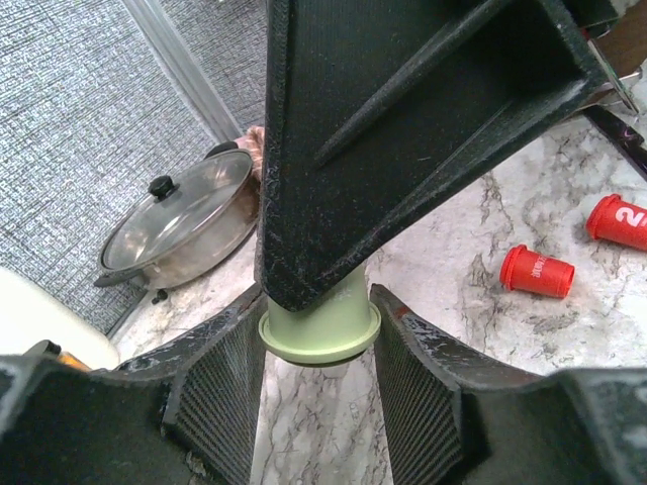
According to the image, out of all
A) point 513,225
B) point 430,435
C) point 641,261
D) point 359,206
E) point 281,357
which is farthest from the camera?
point 513,225

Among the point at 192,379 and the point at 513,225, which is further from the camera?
the point at 513,225

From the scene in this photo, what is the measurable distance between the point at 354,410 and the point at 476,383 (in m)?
0.260

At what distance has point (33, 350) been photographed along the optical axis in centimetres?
38.6

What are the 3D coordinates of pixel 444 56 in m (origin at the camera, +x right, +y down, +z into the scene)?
(0.023, -0.036, 0.076)

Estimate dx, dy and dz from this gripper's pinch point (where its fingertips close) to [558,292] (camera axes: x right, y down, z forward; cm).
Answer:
(17.2, 1.6, 12.6)

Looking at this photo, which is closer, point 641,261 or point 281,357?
point 281,357

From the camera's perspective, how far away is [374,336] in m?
0.116

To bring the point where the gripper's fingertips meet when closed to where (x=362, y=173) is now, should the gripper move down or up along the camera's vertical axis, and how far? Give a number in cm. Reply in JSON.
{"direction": "up", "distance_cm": 3.4}

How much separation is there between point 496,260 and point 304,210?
294mm

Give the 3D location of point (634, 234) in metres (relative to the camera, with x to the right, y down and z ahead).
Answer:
(0.218, -0.006, 0.274)

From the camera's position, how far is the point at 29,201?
0.561 metres

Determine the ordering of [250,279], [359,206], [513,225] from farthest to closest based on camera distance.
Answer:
1. [250,279]
2. [513,225]
3. [359,206]

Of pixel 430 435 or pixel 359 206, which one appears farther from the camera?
pixel 359 206

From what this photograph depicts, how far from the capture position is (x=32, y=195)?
56.5cm

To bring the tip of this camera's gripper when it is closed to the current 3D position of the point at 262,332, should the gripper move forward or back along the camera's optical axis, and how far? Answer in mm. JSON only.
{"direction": "back", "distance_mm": 30}

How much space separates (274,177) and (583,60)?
0.062 meters

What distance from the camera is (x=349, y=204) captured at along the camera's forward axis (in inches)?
3.59

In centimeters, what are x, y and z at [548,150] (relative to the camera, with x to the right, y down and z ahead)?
(23.8, -10.0, 41.5)

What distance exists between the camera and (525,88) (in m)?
0.081

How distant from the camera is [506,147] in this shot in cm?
7.9

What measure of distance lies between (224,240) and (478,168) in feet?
1.596

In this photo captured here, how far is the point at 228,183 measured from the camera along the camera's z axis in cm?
65.0

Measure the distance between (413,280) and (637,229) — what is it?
171 mm

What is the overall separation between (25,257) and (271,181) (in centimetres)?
61.8

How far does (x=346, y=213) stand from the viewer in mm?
92

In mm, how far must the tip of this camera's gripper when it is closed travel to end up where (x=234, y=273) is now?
397
